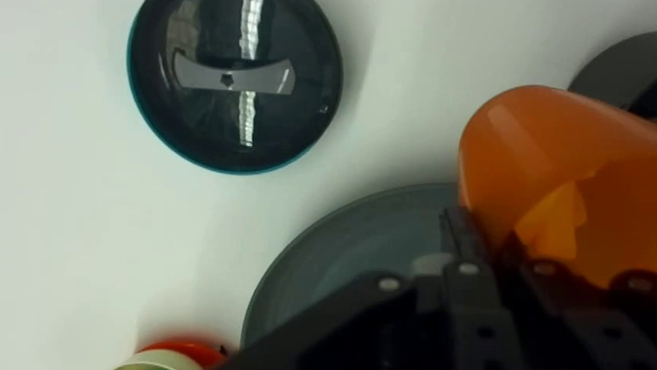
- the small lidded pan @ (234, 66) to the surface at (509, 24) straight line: 6 inches
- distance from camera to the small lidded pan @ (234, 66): 12 inches
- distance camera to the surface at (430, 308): 5 inches
